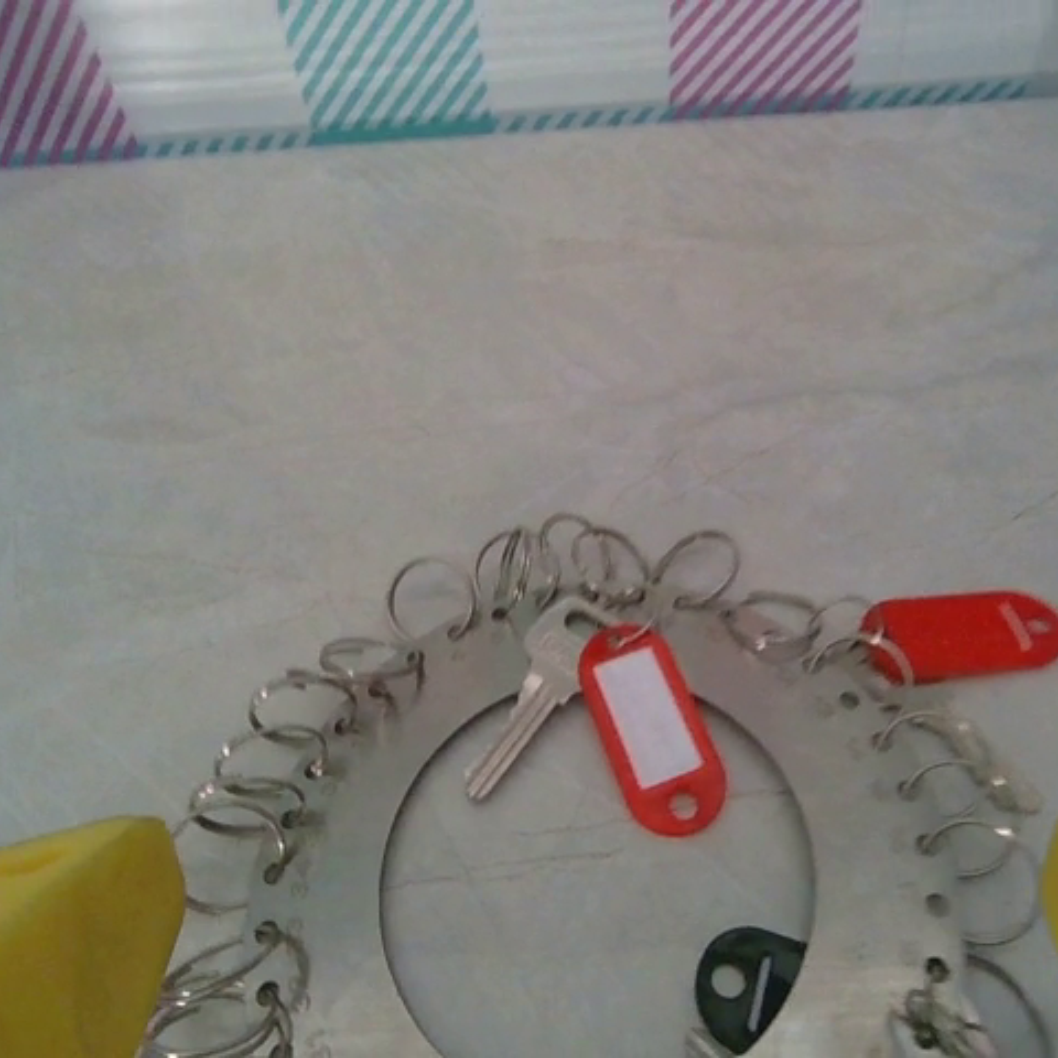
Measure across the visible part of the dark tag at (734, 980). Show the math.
Actual size ≈ 1.6 cm
Edges: (699, 963), (781, 1004)
Apparent size = √((781 − 699)² + (1004 − 963)²) = 92 px
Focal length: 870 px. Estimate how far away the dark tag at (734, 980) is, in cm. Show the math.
Distance from the camera = focal length × actual size / apparent size = 870 × 1.6 / 92 = 15.1 cm
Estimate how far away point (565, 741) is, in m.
0.195
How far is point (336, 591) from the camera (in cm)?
22.6
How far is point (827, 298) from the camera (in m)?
0.297
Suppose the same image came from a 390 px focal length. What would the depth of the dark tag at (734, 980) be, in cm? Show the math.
Distance from the camera = focal length × actual size / apparent size = 390 × 1.6 / 92 = 6.8 cm
